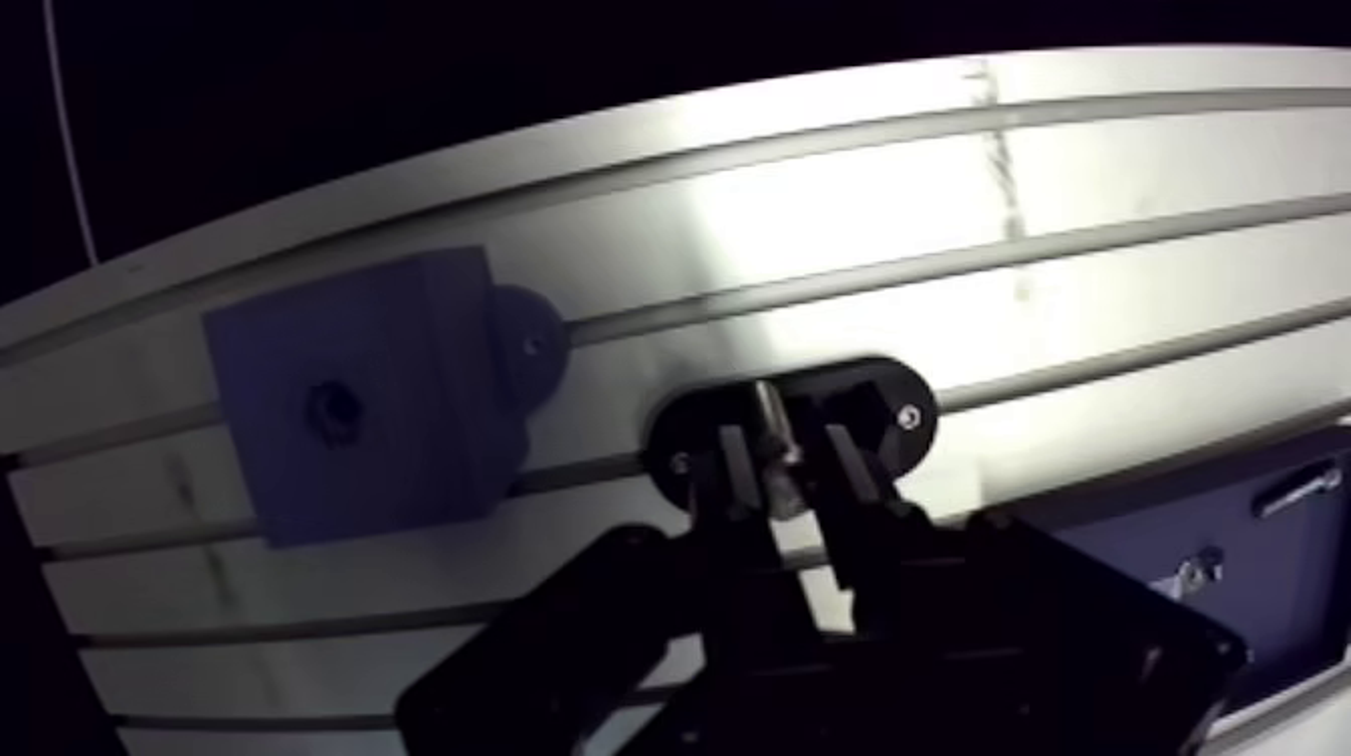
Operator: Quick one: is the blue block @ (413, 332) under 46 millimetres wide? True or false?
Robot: False.
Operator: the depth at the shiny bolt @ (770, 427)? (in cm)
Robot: 18.6
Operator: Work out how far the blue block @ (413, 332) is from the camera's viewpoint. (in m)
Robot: 0.198
